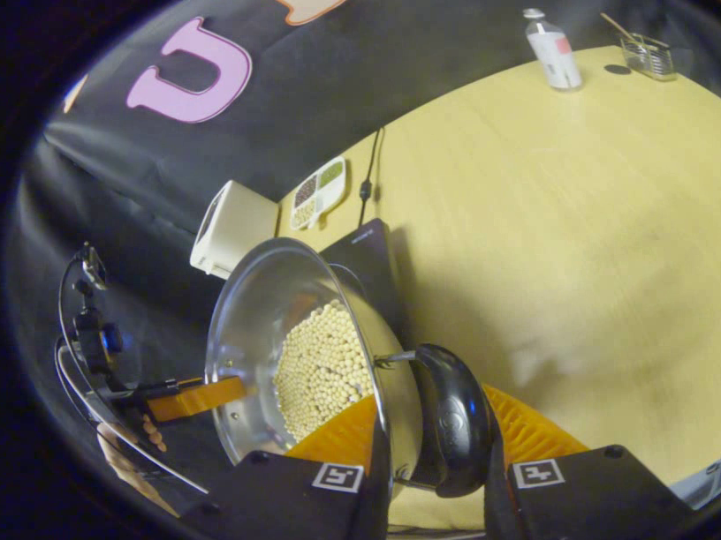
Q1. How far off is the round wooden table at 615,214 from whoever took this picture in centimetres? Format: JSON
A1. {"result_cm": 19.3}

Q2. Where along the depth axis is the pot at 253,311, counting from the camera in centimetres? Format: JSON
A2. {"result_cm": 27.3}

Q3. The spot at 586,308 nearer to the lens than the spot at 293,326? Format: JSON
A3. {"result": true}

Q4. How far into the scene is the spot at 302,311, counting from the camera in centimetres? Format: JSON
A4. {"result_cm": 26.0}

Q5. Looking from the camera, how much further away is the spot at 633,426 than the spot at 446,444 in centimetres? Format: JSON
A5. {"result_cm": 2.9}

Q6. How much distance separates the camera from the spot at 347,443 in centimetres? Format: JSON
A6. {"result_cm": 8.8}

